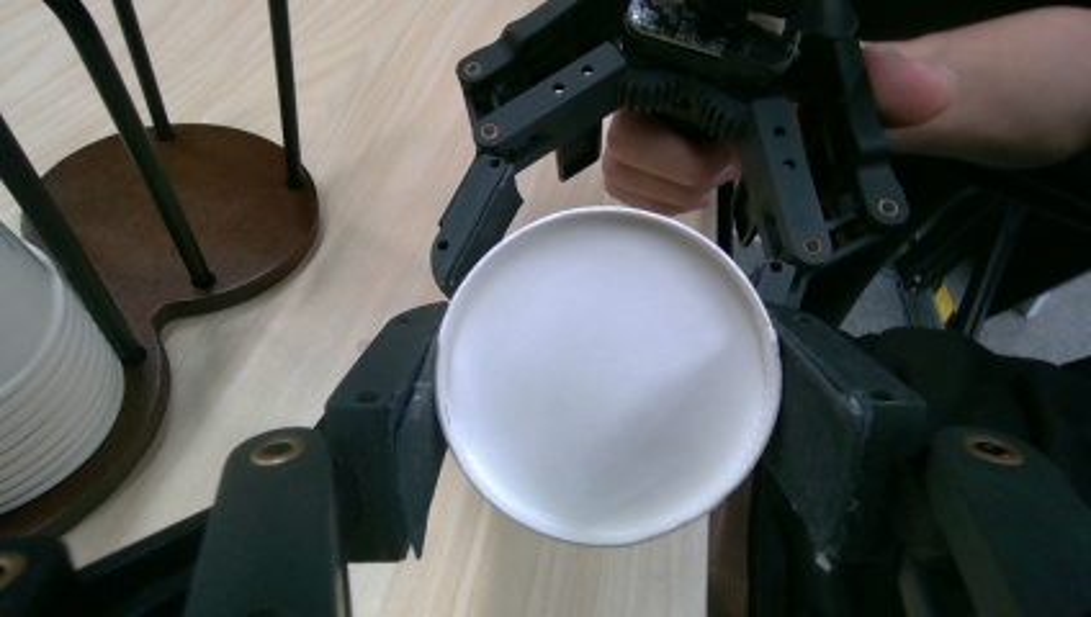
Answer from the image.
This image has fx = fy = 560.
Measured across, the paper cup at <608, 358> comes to 2.0 in.
